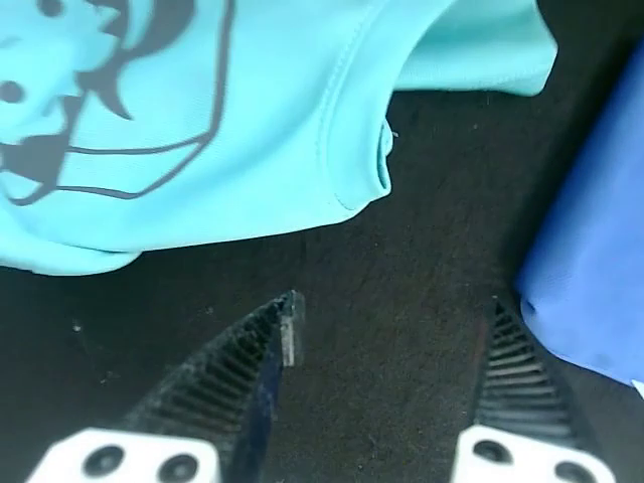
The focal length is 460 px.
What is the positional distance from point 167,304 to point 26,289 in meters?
0.076

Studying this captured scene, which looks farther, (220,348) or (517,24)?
(517,24)

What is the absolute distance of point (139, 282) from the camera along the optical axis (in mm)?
245

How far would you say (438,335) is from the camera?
9.76 inches

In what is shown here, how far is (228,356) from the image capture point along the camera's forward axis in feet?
0.344

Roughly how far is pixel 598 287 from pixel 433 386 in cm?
9.9

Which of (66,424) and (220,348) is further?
(66,424)

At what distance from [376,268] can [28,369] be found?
205 millimetres

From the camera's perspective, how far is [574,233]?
22.0 cm

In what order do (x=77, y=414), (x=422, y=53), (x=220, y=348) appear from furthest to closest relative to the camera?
(x=77, y=414), (x=422, y=53), (x=220, y=348)

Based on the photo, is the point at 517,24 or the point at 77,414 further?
the point at 77,414

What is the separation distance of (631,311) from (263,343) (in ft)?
0.684

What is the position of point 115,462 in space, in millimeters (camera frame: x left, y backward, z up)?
(33, -75, -37)

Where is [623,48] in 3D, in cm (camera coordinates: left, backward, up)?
(-14.4, -21.4, 8.7)

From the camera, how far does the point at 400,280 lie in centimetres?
24.1

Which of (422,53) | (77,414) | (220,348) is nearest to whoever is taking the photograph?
(220,348)

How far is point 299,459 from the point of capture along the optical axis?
10.66 inches

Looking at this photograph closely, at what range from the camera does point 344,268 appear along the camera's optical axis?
24.0 cm

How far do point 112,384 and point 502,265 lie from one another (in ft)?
0.738

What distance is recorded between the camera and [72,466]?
2.89 inches

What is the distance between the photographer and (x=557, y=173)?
22.7cm

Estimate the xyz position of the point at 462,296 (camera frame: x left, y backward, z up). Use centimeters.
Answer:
(-7.7, -24.2, -3.3)

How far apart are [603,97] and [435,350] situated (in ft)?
0.496
